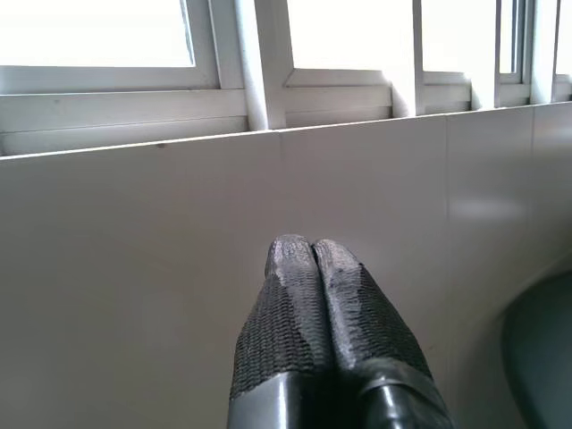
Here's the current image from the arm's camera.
When you look at this photo, can you tell me which of the two, the spot at pixel (492, 49) or the spot at pixel (256, 71), is positioned farther away from the camera that took it?
The spot at pixel (492, 49), by depth.

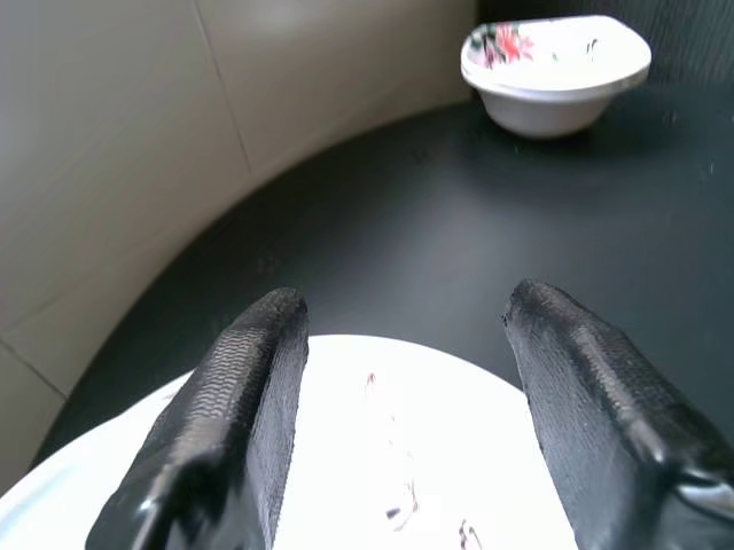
When you look at this photo, can you tell me which of the two, the spot at pixel (460, 126) or the spot at pixel (399, 478), is positioned farther away from the camera that took it?
The spot at pixel (460, 126), by depth.

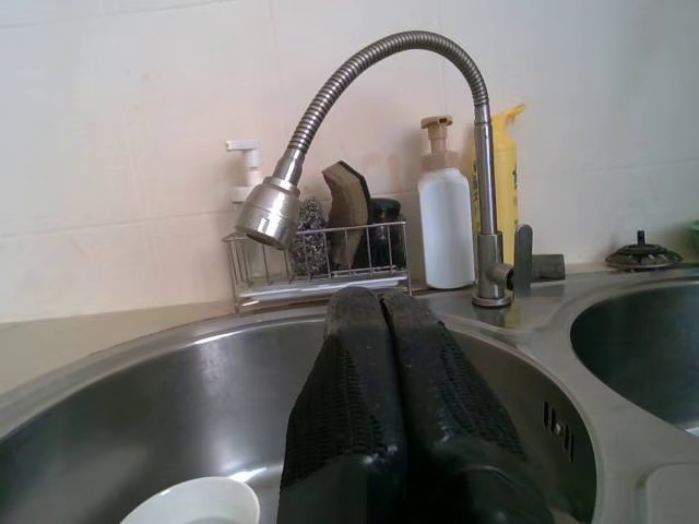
When you look at this photo, can you tell me which of the two, the small white bowl at (197, 504) or the spot at pixel (389, 115), is positioned farther away from the camera that took it?
The spot at pixel (389, 115), by depth.

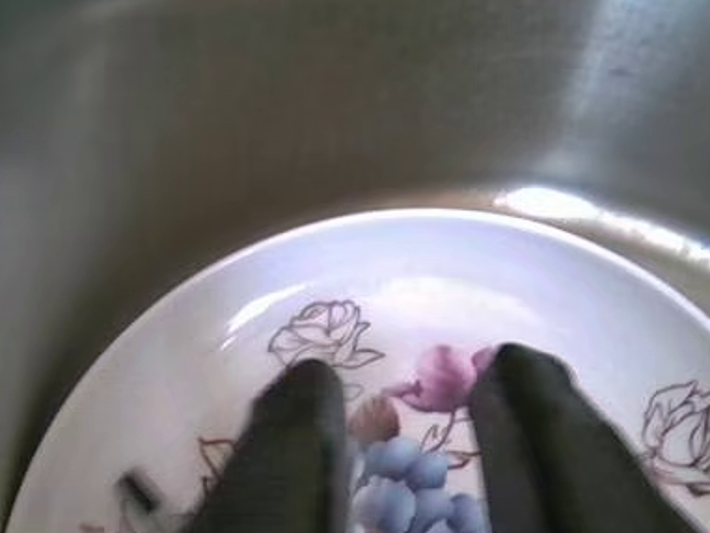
When you look at this photo, can you tell me which of the two, the spot at pixel (451, 196) or the spot at pixel (315, 284), is positioned farther away from the camera that took it?
The spot at pixel (451, 196), by depth.

